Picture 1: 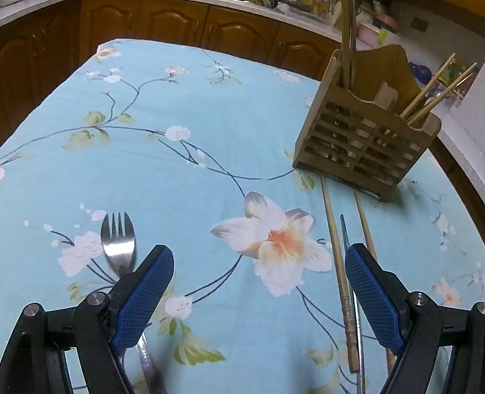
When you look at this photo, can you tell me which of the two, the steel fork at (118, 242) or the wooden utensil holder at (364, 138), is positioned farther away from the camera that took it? The wooden utensil holder
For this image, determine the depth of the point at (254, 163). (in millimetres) 294 millimeters
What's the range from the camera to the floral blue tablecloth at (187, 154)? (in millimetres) 272 millimeters
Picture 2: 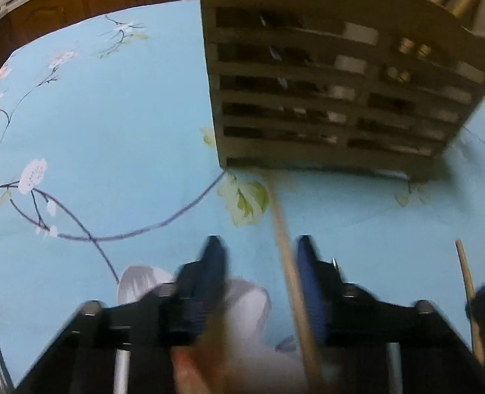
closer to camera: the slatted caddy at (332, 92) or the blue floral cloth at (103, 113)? The slatted caddy
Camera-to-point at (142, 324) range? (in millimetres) 68 millimeters
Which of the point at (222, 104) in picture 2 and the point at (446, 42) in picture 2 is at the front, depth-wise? The point at (446, 42) in picture 2
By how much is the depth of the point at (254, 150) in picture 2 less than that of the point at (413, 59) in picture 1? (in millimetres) 1034 millimeters
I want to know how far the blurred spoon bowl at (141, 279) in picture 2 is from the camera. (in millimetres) 118 millimeters
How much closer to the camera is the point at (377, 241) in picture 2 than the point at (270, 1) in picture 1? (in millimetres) 887 millimeters
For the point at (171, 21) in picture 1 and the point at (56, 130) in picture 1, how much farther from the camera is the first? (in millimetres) 748 millimeters
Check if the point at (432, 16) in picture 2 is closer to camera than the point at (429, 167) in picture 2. Yep
